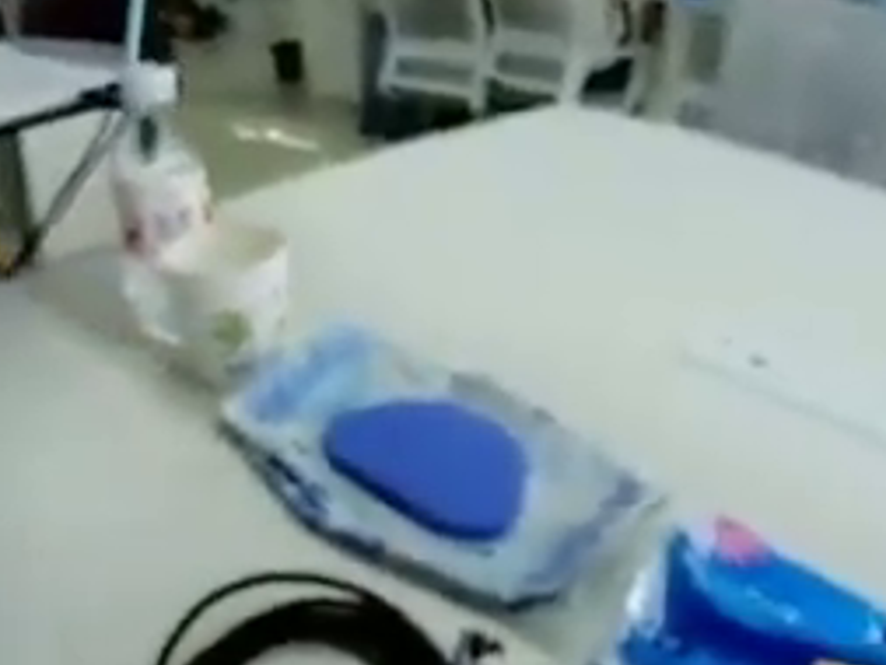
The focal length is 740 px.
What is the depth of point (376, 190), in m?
0.731
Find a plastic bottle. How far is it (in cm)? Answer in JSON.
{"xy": [162, 194], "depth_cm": 42.8}
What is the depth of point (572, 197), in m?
0.710
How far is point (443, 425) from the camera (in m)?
0.378
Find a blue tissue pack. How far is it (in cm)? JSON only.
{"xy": [730, 617], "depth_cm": 24.4}
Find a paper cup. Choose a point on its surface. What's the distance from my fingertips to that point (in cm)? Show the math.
Where the fingertips would meet: pixel (425, 650), depth ≈ 12.8 cm
Paper cup: pixel (215, 285), depth ≈ 38.7 cm
Forward = object depth - fingertip depth = 38.7 - 12.8 = 25.9 cm
Right of the fingertips ≈ -9.0 cm
Down from the fingertips ≈ -8.9 cm
Total distance = sqrt(forward^2 + right^2 + down^2) = sqrt(25.9^2 + (-9.0)^2 + (-8.9)^2) = 28.8 cm
